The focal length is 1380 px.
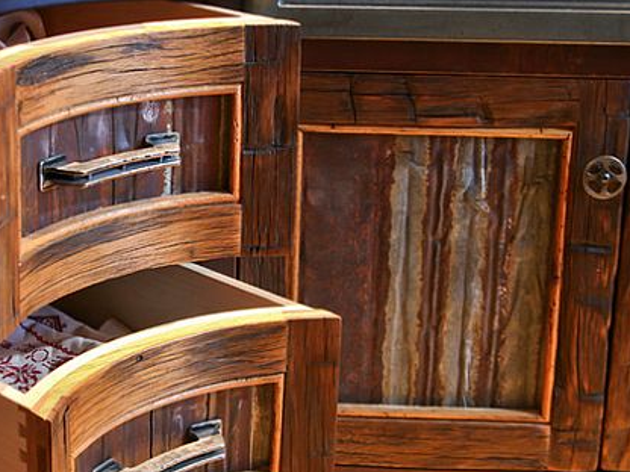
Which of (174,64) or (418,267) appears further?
(418,267)

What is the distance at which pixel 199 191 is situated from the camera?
137cm

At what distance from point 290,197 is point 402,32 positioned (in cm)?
25

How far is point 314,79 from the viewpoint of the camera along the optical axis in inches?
60.9

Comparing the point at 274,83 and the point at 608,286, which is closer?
the point at 274,83

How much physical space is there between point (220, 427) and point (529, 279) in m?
0.48

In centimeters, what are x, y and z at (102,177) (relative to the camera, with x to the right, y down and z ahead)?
(-19, -5, 124)

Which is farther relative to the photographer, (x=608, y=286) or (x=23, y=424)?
(x=608, y=286)

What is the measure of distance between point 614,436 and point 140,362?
698mm

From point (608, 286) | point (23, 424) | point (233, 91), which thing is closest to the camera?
point (23, 424)

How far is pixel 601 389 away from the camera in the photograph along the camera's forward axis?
5.47ft

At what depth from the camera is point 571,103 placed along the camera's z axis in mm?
1565

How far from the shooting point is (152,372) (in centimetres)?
125

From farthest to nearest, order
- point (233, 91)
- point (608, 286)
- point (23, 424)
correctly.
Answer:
point (608, 286)
point (233, 91)
point (23, 424)

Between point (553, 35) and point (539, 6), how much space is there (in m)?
0.04

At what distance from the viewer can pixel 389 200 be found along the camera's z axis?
63.0 inches

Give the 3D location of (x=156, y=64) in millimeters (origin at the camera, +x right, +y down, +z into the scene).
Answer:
(-147, -160, 1271)

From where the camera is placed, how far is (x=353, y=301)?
164 cm

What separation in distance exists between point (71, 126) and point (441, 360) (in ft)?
2.05

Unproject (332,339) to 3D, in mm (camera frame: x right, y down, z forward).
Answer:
(16, 100, 1337)

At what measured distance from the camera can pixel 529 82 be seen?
156 cm

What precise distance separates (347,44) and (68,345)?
0.46m

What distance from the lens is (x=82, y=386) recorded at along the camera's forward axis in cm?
116
